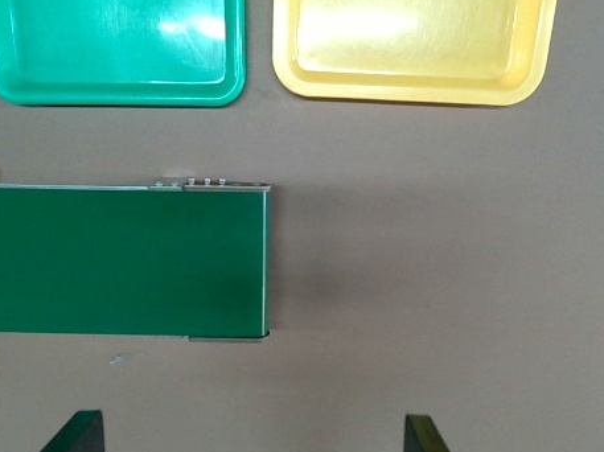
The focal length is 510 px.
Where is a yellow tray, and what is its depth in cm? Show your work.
Location: (397, 11)
Edges: (274, 13), (553, 13)
Size in the image = 553 - 274 = 279 px
True size ≈ 26.5 cm
Distance from the camera = focal length · true size / size in the image = 510 · 26.5 / 279 = 48.4 cm
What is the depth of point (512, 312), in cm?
59.1
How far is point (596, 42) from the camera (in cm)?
51.2
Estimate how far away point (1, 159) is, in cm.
54.2
